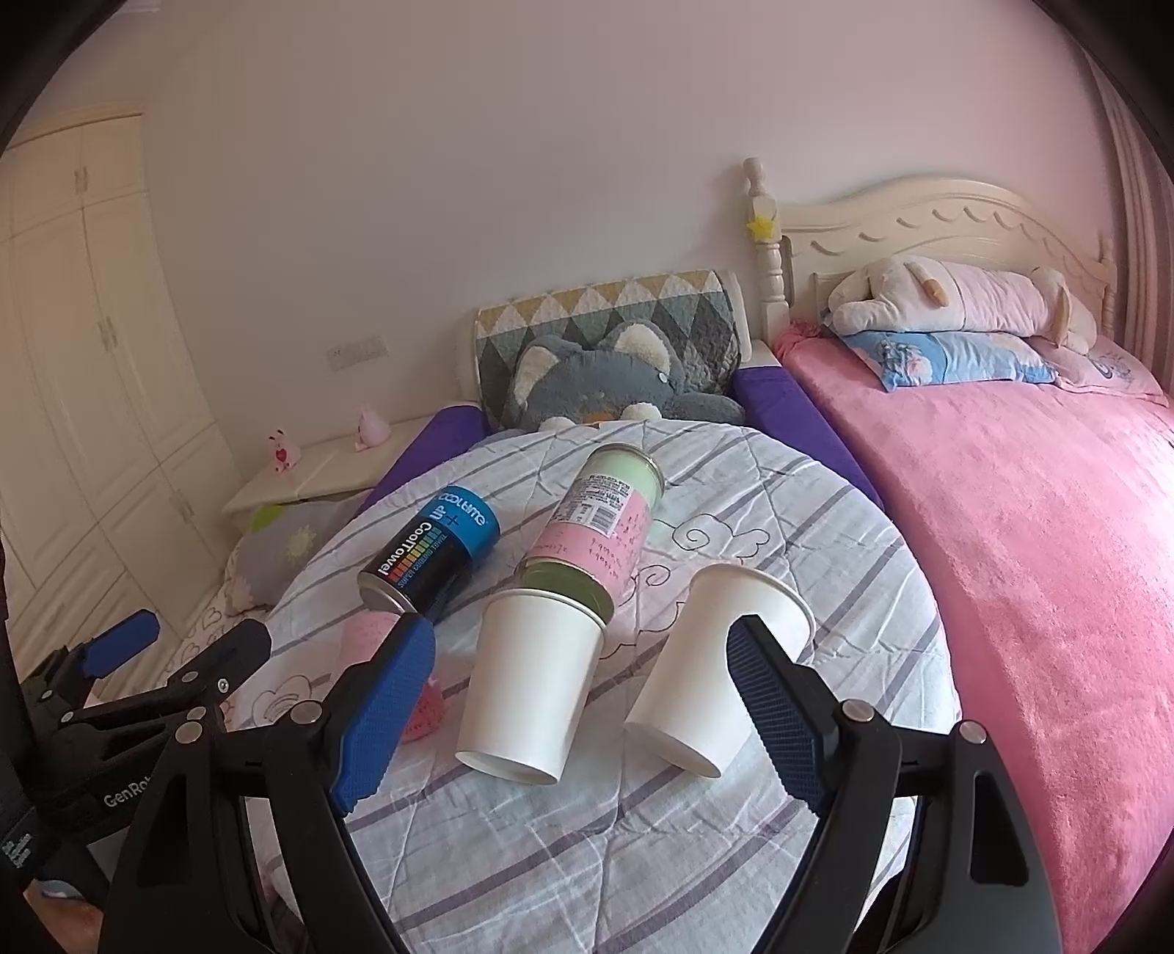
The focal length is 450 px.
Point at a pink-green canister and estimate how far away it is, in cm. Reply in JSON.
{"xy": [585, 558], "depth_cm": 26.0}
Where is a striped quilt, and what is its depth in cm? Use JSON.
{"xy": [633, 853], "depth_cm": 15.9}
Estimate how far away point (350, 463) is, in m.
1.29
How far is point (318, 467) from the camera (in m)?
1.35
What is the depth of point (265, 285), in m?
1.20
